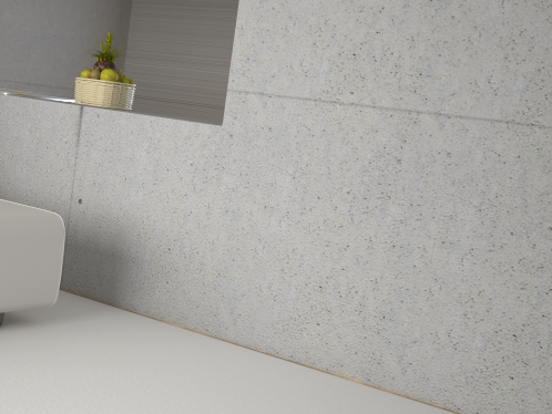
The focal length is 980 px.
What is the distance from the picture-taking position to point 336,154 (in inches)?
172

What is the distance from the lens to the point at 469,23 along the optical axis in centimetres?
405

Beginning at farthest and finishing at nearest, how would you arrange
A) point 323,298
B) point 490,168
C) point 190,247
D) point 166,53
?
point 166,53 → point 190,247 → point 323,298 → point 490,168

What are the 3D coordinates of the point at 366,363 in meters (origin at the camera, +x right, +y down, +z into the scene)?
(0.38, 0.68, 4.30)

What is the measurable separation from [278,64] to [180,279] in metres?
1.17

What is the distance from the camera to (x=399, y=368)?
13.8 ft

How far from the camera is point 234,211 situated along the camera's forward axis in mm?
4672

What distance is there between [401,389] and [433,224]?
2.33 ft

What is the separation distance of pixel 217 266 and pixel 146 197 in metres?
0.56

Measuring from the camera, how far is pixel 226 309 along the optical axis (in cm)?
470

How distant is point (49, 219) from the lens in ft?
14.3

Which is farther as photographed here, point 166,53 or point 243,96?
point 166,53

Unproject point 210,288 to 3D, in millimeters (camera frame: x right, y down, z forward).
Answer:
(-321, 395, 4750)

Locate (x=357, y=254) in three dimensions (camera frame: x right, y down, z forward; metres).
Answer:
(0.35, 0.20, 4.32)

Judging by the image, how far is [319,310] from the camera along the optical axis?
4425 mm

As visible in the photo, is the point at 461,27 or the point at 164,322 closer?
the point at 461,27

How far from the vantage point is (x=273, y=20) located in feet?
14.9

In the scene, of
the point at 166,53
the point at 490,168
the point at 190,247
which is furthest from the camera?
the point at 166,53

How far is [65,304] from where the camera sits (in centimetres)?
493

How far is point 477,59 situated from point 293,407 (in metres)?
1.57

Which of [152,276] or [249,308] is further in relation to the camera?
[152,276]

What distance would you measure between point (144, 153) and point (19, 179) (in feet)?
3.10

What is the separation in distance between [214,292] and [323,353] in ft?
2.10
